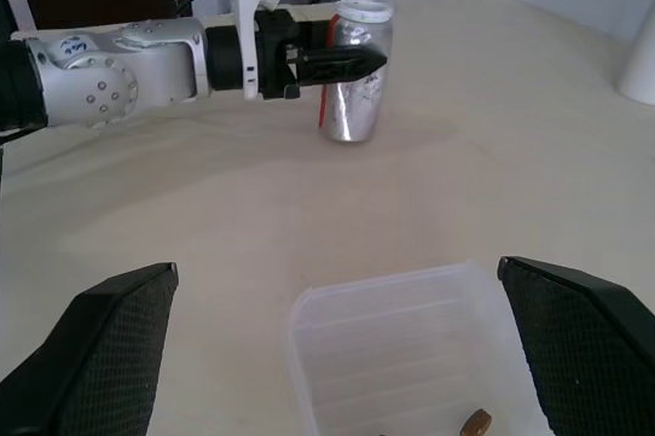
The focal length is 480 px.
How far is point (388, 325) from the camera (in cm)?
27.3
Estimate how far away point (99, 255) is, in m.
0.314
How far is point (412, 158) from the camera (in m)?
0.417
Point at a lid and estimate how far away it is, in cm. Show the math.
Location: (358, 10)
Edge pixels: (336, 10), (393, 10)
Size in pixels = 393 - 336 = 57 px
Real size: about 4.5 cm
Distance = focal length * real size / size in pixels = 480 * 4.5 / 57 = 37.9 cm
